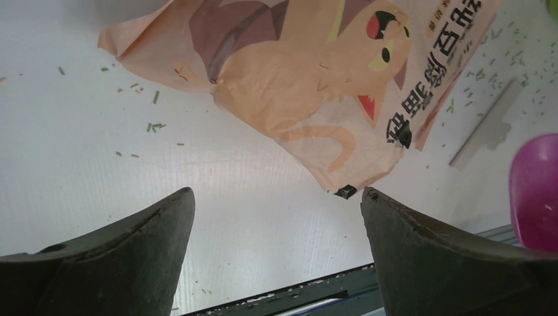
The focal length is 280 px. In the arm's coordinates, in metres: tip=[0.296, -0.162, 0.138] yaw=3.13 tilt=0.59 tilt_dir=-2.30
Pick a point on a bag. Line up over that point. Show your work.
Bag: pixel (331, 72)
Where the gripper would land: (221, 121)
Offset right in the image ~ 0.073 m
Offset up in the image ~ 0.048 m
Image right, in the arm's axes = (cos(yaw), sin(yaw)) = (cos(3.13), sin(3.13)) = (-1.000, 0.012)
Image up, in the arm's axes = (-sin(yaw), cos(yaw)) = (-0.012, -1.000)
Move = offset right * image right + offset up * image up = 0.073 * (-1.000, 0.012) + 0.048 * (-0.012, -1.000) = (-0.074, -0.047) m
Goal = tip + move = (0.296, -0.162) + (-0.074, -0.047) = (0.222, -0.209) m
Length of the move = sqrt((-0.074)**2 + (-0.047)**2) = 0.088 m
Lined up before the move (within 0.02 m)? 0.088 >= 0.02, so no
